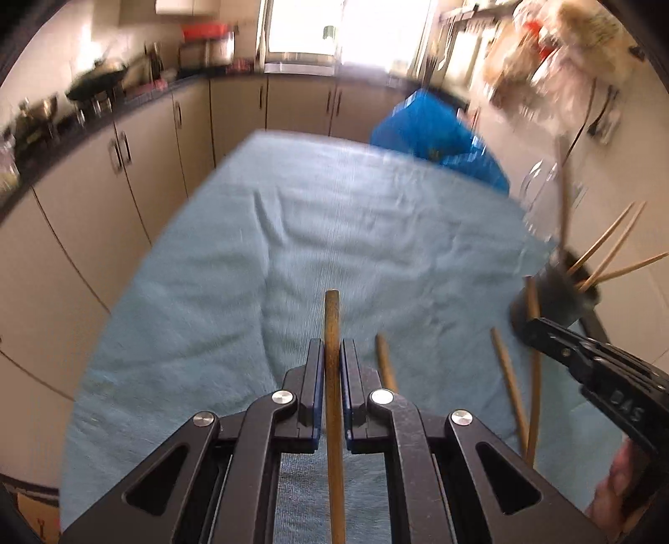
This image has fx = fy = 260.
The spot at pixel <261, 393> and the spot at pixel <239, 175>: which one is nearer to the camera? Reply in plain English. -> The spot at pixel <261, 393>, I think.
Okay, the spot at pixel <299, 471> versus the spot at pixel <238, 155>: which one's closer to the camera? Reply in plain English. -> The spot at pixel <299, 471> is in front.
Report the point-to-point distance between the spot at pixel <299, 471> and the spot at pixel <239, 175>. Use centimeters. Reply in plain English. -> Close to 37.0 cm.
Could you work out the distance between the spot at pixel <261, 393> and the spot at pixel <238, 155>? Use centimeters. Reply in plain English. -> My estimate is 38.8 cm.
Estimate the camera's range to the spot at pixel <354, 134>. Use centimeters. Reply in plain English. -> About 125.9 cm from the camera.
Work out how far the spot at pixel <247, 84> is from the camera's viewpoint. Use centimeters. Reply in plain English. -> Around 104.3 cm.
I want to know how far the spot at pixel <450, 345> is from the spot at pixel <247, 84>. Use centimeters. Reply in plain English. -> Estimated: 150.8 cm.
please estimate depth for the spot at pixel <450, 345>
Use centimeters. Reply in plain English. -> The depth is 21.8 cm.
